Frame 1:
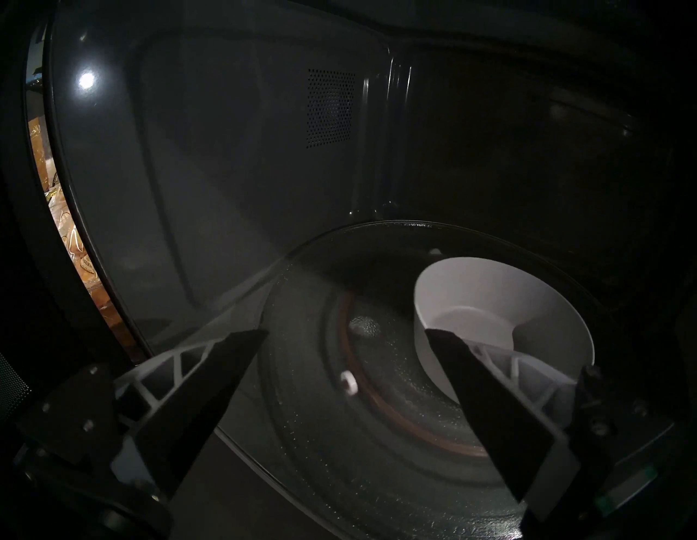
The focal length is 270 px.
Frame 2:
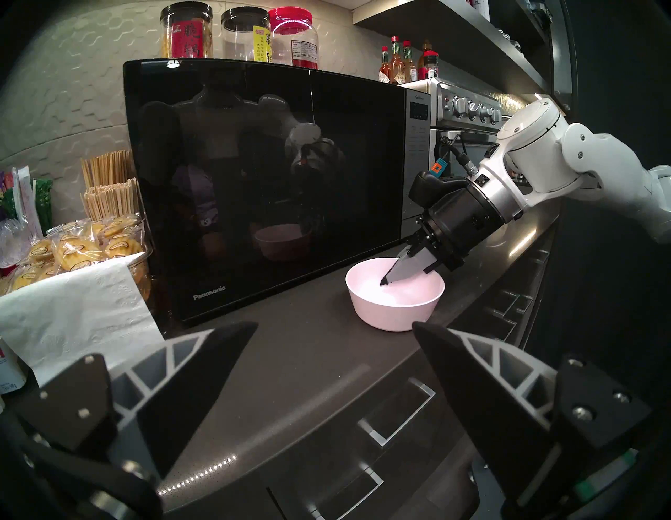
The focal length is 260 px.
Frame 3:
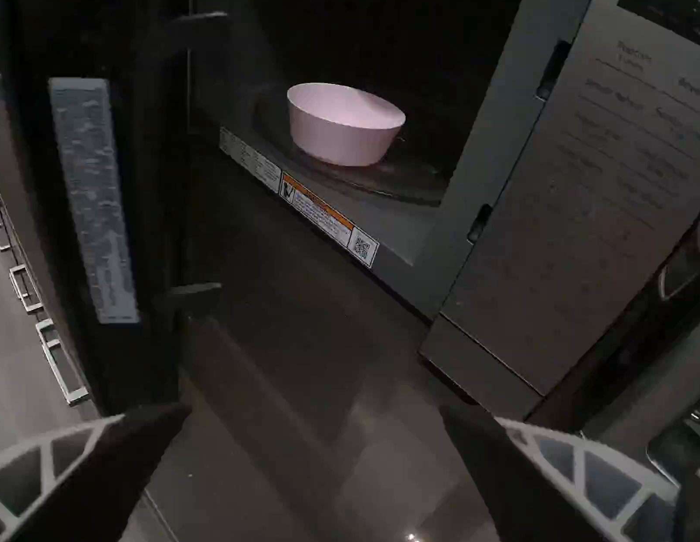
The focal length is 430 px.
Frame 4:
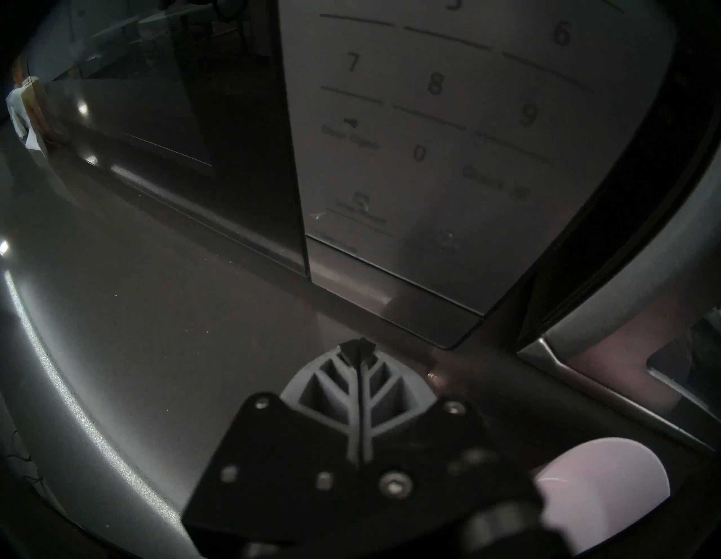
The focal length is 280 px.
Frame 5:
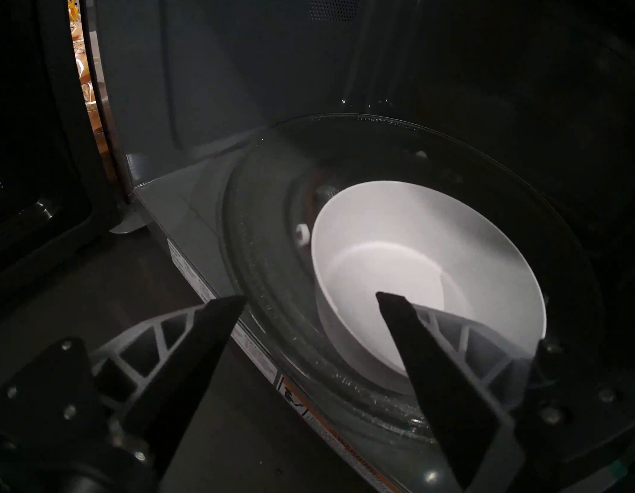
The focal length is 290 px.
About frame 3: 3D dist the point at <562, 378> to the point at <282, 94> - 18.5 inches
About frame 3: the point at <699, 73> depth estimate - 6.0 inches
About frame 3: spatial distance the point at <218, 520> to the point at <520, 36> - 12.3 inches
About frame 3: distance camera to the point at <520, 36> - 9.1 inches
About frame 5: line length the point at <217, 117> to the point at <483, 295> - 9.3 inches
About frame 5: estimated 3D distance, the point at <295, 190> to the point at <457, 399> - 7.5 inches
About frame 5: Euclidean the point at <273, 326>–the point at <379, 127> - 10.8 inches
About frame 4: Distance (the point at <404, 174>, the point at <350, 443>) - 2.8 inches
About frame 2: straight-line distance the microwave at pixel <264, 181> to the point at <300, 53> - 16.3 inches
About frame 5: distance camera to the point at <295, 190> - 9.1 inches
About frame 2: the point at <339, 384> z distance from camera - 9.1 inches
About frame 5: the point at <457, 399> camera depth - 2.7 inches
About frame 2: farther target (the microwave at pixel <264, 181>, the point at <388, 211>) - The point at <388, 211>
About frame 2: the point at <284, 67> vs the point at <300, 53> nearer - The point at <284, 67>
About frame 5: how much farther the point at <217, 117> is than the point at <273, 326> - 2.9 inches
